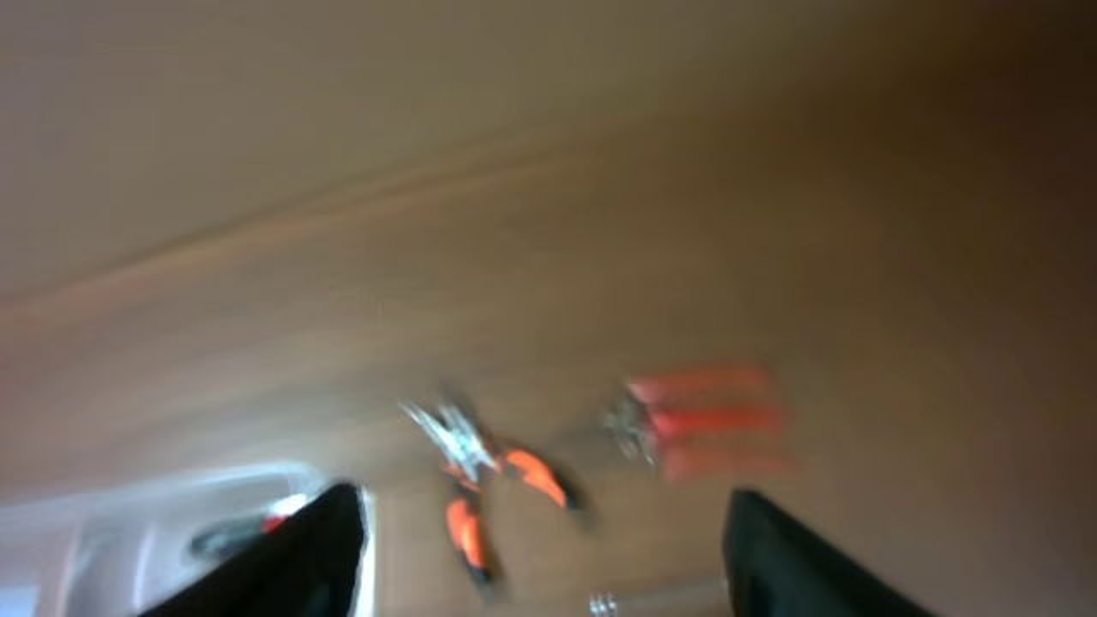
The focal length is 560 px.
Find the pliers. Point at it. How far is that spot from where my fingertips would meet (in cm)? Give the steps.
Where the fingertips would meet: at (542, 510), depth ≈ 9.5 cm
Pliers: at (676, 408), depth ≈ 42.8 cm
Ahead = object depth - fingertip depth = 42.8 - 9.5 = 33.3 cm
Right of the fingertips ≈ 10.2 cm
Down from the fingertips ≈ 4.4 cm
Total distance = √(ahead² + right² + down²) = √(33.3² + 10.2² + 4.4²) = 35.1 cm
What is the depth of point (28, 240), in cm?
53.0
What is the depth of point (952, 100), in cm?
47.0
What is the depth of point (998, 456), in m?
0.370
